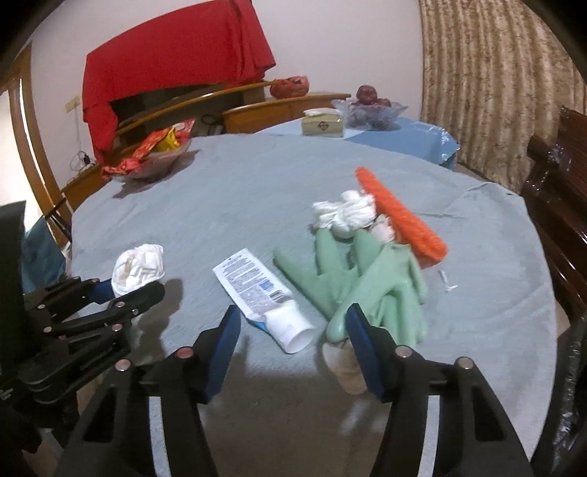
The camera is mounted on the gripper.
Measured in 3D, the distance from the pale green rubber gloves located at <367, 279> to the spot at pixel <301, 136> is 52 cm.
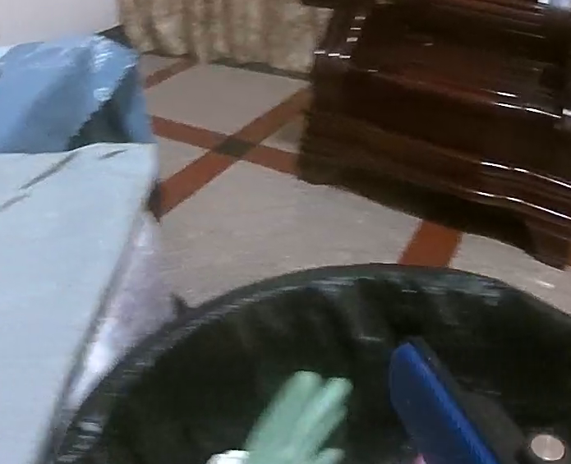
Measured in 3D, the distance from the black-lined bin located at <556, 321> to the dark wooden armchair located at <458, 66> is 116 cm.
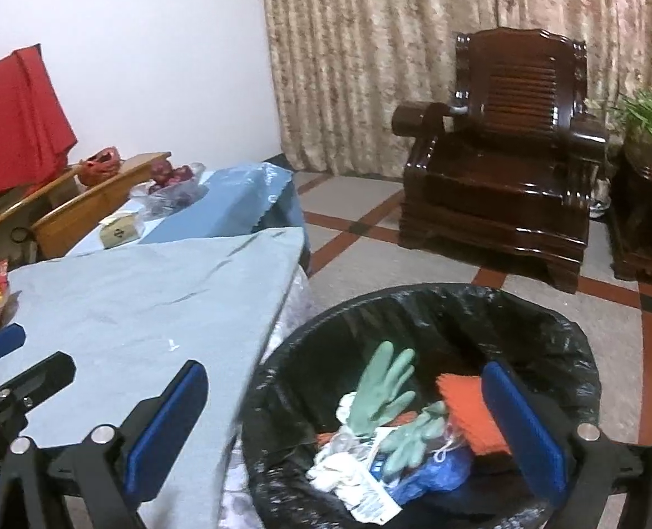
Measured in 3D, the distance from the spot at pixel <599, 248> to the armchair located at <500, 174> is 66 cm.
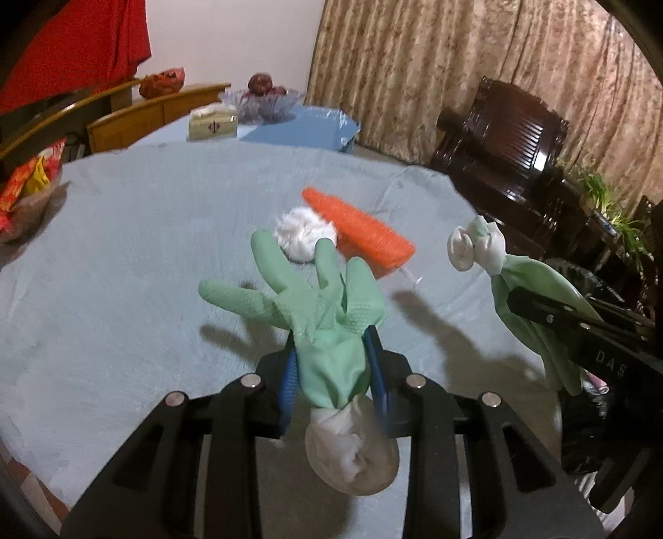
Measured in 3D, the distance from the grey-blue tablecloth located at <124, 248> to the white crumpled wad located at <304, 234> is 22 cm.
